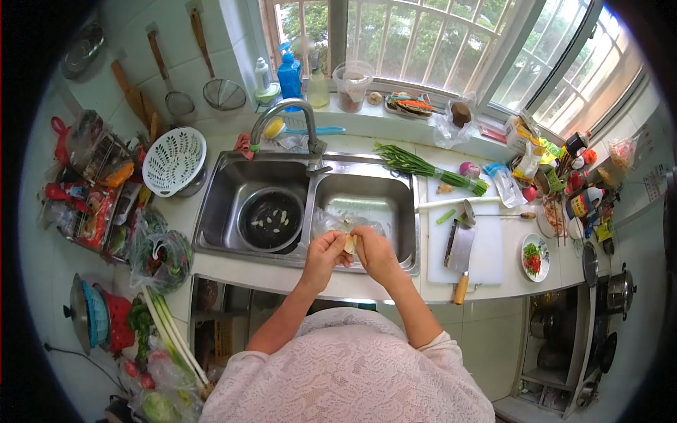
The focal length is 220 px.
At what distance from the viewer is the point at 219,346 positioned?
3.057 feet

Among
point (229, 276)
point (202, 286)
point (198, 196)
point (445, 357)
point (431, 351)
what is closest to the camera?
point (445, 357)

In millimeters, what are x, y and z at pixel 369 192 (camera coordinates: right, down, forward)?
(75, -118, 845)

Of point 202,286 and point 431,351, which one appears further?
point 202,286

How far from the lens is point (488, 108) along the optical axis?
686mm

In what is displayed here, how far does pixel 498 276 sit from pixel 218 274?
3.179ft

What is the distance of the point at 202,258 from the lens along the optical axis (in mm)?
597

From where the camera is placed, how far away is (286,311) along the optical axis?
342 mm

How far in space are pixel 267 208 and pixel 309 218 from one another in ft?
0.883

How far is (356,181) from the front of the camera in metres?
0.834

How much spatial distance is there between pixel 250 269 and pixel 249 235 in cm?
27.2

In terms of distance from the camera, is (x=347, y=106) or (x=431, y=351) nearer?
(x=431, y=351)

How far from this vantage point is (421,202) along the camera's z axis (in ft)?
2.381

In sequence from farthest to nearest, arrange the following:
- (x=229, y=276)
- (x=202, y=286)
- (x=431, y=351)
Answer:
1. (x=202, y=286)
2. (x=229, y=276)
3. (x=431, y=351)

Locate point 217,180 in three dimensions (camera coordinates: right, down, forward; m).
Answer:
(-0.533, -0.172, 0.743)

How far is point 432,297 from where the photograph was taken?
0.613 metres

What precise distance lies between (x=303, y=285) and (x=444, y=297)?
0.477m

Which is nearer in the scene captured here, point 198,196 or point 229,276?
point 229,276

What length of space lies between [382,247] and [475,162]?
727mm

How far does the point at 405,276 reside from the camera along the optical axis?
1.303ft

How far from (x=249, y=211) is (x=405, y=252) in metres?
0.642

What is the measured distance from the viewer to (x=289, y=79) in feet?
1.831

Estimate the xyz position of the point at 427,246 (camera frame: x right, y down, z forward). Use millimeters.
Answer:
(244, 76, 660)
